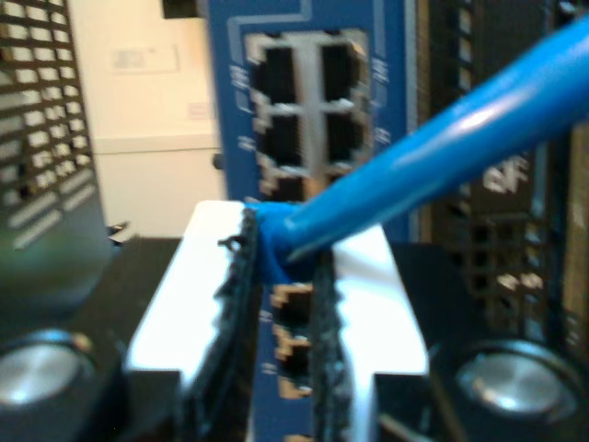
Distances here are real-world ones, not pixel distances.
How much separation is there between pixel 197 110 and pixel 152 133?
0.250 metres

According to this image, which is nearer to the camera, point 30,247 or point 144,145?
point 30,247

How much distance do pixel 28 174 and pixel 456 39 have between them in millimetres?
347

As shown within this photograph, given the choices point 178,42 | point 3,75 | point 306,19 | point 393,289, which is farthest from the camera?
point 178,42

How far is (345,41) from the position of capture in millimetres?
128

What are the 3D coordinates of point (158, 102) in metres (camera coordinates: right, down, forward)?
(-0.689, -0.563, 2.723)

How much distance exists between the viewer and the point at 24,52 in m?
0.399

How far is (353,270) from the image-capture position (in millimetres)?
86

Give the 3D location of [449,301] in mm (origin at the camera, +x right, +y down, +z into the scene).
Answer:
(21, 12, 79)

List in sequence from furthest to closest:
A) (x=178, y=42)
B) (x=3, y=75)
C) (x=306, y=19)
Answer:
(x=178, y=42) → (x=3, y=75) → (x=306, y=19)

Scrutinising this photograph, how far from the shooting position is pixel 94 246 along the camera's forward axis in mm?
510

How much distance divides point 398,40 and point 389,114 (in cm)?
1.6

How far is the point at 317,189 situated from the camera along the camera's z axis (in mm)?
136

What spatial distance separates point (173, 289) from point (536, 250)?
0.087 meters

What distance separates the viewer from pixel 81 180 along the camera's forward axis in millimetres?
493

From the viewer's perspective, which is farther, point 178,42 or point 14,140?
point 178,42

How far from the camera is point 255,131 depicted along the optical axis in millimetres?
132

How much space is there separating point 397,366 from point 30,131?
0.397 m

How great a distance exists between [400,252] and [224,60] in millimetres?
64

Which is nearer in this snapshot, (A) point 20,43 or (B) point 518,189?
(B) point 518,189

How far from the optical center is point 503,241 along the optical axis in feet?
0.425

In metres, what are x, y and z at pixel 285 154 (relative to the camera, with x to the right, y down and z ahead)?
(-0.004, -0.016, 0.134)

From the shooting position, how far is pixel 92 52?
253.4 centimetres
